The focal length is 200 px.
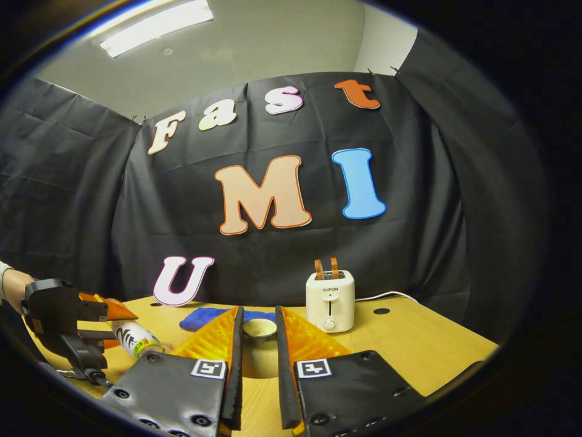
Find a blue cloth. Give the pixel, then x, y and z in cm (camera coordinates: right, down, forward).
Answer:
(200, 317), at (-27.5, 36.1, 50.2)

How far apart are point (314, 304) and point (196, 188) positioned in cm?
76.0

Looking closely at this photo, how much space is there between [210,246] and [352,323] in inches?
25.67

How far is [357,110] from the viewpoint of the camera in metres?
0.81

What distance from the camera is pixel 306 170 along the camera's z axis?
770 mm

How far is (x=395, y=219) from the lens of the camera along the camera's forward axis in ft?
2.13

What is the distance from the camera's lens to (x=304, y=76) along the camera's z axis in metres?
0.93

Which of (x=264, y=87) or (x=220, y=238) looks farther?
(x=264, y=87)

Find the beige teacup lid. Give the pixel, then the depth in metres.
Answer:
(259, 343), 0.100 metres

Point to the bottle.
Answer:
(136, 338)

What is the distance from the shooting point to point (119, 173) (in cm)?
93.4

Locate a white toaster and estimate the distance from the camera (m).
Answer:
(330, 300), 0.418 m

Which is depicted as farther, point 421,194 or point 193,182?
point 193,182

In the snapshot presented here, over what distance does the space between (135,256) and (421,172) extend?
1.46m

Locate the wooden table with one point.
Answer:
[418,345]

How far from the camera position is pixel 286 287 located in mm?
714

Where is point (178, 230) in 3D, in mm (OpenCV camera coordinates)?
(-533, 66, 825)

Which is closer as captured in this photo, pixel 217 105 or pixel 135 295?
pixel 135 295

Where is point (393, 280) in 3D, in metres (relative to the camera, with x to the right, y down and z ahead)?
(0.390, 0.251, 0.627)

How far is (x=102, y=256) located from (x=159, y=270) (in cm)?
42.5

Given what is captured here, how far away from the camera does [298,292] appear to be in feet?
2.30

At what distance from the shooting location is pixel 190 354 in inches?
2.54
